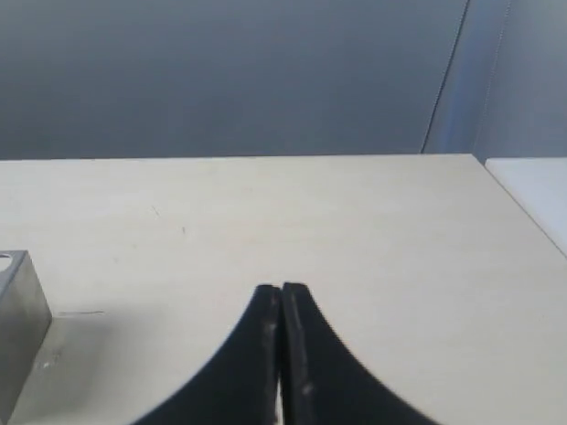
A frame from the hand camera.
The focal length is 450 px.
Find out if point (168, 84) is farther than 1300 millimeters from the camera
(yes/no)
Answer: no
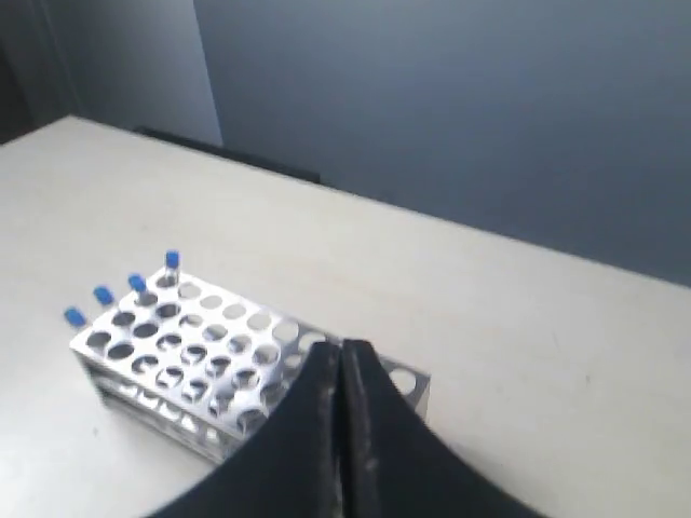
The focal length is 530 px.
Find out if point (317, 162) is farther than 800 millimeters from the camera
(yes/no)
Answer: yes
